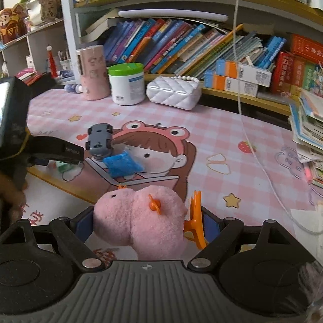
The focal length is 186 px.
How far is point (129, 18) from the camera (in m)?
0.469
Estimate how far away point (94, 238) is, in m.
0.210
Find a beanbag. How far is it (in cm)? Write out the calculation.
Position in the image: (122, 163)
Opposite edges: (108, 171), (135, 159)
Size in pixels = sqrt((135 - 108)^2 + (171 - 159)^2) = 30 px
True size ≈ 4.6 cm
Distance from the camera = focal length * true size / size in pixels = 186 * 4.6 / 30 = 28.5 cm
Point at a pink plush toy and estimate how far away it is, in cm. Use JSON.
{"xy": [142, 219], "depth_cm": 11.1}
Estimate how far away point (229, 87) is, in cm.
42.3
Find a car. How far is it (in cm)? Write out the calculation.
Position in the image: (100, 140)
Opposite edges: (99, 160), (99, 123)
Size in pixels = 160 - 123 = 37 px
True size ≈ 6.4 cm
Distance from the camera = focal length * true size / size in pixels = 186 * 6.4 / 37 = 32.2 cm
